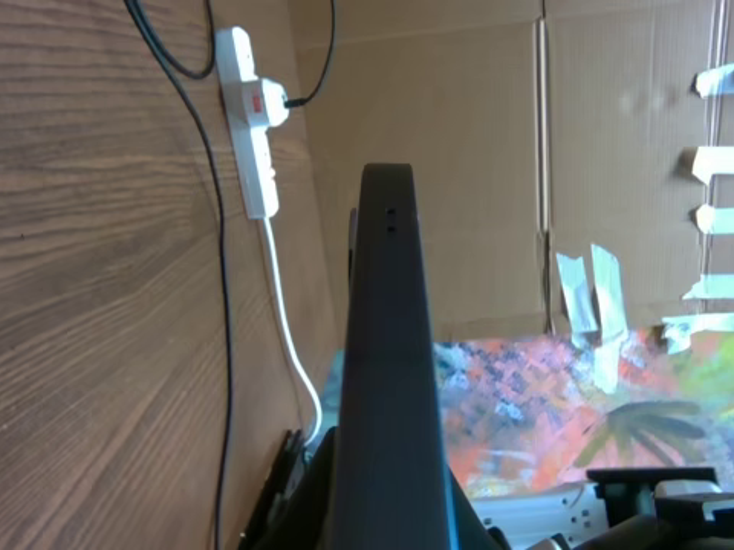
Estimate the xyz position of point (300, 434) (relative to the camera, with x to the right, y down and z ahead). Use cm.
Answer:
(-9.2, 22.2, 69.4)

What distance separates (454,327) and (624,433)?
0.463m

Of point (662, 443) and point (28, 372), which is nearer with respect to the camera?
point (28, 372)

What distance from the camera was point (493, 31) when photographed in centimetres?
87.1

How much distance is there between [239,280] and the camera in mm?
539

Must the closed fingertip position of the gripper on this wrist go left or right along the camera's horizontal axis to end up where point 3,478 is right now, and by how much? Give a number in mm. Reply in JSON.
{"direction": "left", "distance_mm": 172}

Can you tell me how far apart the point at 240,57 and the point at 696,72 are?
31.46 inches

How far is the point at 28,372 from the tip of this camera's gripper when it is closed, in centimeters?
23.6

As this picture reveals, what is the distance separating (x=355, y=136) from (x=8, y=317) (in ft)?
2.501

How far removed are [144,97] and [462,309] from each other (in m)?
0.757

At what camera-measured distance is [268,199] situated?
58.8cm

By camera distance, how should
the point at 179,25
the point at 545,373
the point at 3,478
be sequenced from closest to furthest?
the point at 3,478 < the point at 179,25 < the point at 545,373

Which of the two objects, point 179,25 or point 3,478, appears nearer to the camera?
point 3,478

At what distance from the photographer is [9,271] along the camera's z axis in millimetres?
250

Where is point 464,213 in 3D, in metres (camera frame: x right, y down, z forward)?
(0.189, -0.120, 0.958)

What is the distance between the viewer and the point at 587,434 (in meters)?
1.085

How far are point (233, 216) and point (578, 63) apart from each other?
69.4cm

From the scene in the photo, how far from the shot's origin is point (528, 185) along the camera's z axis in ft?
3.062

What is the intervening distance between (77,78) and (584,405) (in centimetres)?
107.9

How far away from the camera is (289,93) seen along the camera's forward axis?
837 mm

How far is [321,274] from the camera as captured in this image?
94.7 cm

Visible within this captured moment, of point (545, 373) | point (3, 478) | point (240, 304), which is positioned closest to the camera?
point (3, 478)

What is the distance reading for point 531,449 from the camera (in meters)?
1.110

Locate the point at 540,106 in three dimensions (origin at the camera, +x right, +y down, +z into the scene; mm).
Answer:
(318, -309, 894)

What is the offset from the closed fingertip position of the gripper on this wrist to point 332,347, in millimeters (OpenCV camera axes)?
(-69, 109, 886)

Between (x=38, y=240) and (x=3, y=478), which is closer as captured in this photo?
(x=3, y=478)

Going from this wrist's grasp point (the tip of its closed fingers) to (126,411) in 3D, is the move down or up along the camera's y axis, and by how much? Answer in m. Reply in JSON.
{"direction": "down", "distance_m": 0.056}
